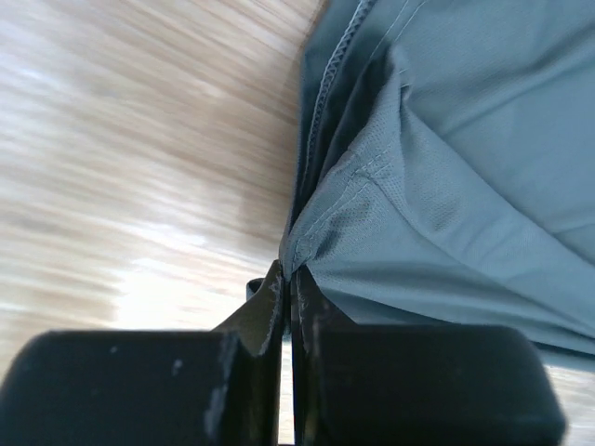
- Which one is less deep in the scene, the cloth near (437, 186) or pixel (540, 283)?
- the cloth near (437, 186)
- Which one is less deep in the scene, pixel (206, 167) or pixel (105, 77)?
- pixel (105, 77)
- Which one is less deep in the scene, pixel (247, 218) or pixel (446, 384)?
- pixel (446, 384)
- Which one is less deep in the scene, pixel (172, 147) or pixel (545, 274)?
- pixel (172, 147)
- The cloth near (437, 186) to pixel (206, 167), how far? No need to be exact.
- 12 cm
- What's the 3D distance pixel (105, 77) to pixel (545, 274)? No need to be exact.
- 29 cm
